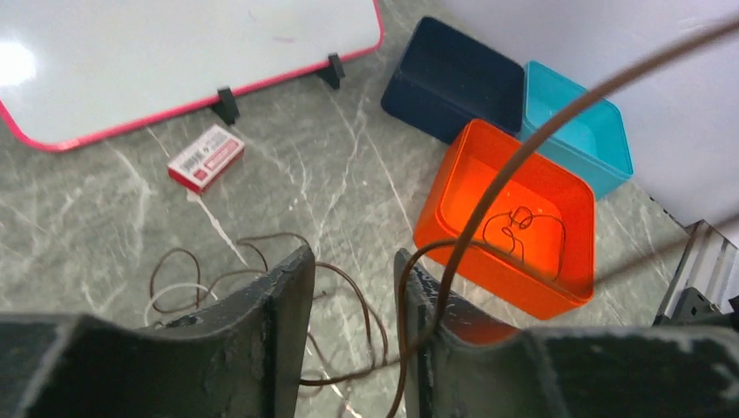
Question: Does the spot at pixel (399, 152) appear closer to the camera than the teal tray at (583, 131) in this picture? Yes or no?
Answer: yes

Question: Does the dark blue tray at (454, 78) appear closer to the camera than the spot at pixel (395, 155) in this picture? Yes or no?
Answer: no

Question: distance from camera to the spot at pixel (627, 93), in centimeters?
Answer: Its depth is about 62.9 centimeters.

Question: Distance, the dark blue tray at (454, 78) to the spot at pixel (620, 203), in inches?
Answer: Roughly 12.8 inches.

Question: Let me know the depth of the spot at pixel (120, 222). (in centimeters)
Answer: 31.5 centimeters.

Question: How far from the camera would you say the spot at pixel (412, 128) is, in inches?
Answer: Approximately 20.0 inches.

